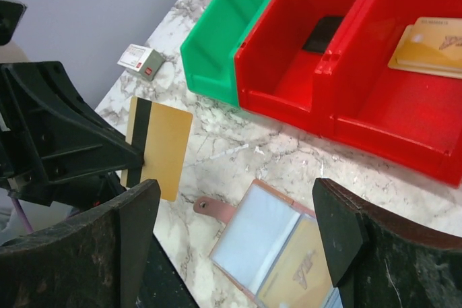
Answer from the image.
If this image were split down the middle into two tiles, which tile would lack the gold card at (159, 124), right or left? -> right
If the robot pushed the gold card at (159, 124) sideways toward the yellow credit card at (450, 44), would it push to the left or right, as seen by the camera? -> right
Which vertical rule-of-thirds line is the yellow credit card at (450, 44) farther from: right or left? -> left
